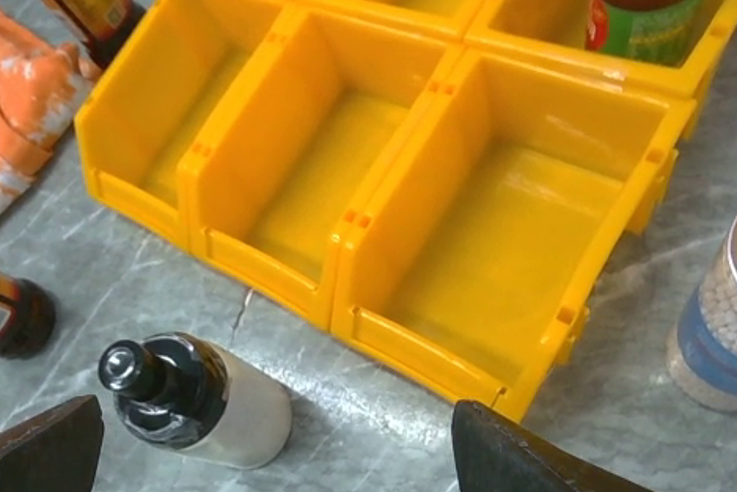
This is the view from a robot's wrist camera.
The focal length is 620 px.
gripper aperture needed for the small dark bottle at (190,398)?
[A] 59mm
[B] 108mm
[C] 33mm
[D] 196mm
A
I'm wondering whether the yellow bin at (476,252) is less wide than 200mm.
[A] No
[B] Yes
B
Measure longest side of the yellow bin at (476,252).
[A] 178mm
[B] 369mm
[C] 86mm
A
